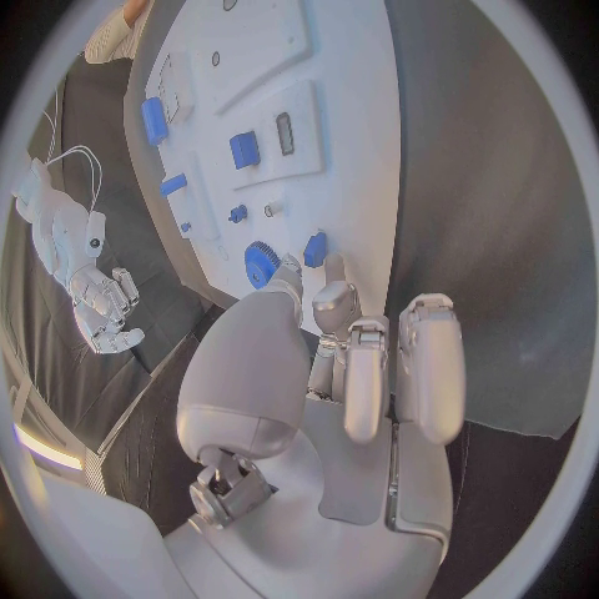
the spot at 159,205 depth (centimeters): 36.5
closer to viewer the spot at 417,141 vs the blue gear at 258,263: spot at 417,141
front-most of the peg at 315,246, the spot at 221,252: peg at 315,246
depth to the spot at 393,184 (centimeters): 8.8
